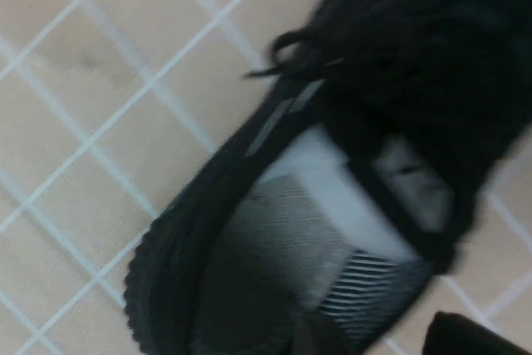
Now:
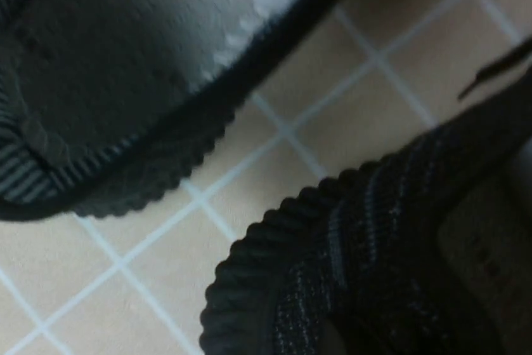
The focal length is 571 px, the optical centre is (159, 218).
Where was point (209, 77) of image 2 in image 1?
[317, 292]
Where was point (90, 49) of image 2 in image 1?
[227, 278]
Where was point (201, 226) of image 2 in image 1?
out of view
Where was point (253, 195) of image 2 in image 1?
hidden
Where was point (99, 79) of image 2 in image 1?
[235, 299]
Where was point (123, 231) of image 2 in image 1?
out of view
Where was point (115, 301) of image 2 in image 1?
out of view
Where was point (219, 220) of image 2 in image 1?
out of view
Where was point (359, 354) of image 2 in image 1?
on the gripper
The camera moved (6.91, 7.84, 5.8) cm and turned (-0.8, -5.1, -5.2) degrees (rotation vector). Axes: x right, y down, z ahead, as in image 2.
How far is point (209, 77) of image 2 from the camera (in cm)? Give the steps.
Match in image 1: (317, 292)
Lens distortion: small
With the camera's turn undone = (317, 292) rotated by (0.8, 5.1, 5.2) degrees = (366, 303)
Disparity in y = 303 − 77 = 226 px
Pixels from centre = 303 − 218 = 85 px
Depth = (focal length × move down − pixels from centre × move ahead) ÷ disparity = (571 × 7.84 − 85 × 5.8) ÷ 226 = (4476.64 − 493) ÷ 226 = 3983.64 ÷ 226 = 17.6 cm
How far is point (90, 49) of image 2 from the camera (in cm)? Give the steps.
Match in image 1: (227, 278)
Lens distortion: small
With the camera's turn undone = (227, 278) rotated by (0.8, 5.1, 5.2) degrees = (274, 279)
Disparity in y = 279 − 49 = 230 px
Pixels from centre = 279 − 218 = 61 px
Depth = (focal length × move down − pixels from centre × move ahead) ÷ disparity = (571 × 7.84 − 61 × 5.8) ÷ 230 = (4476.64 − 353.8) ÷ 230 = 4122.84 ÷ 230 = 17.9 cm
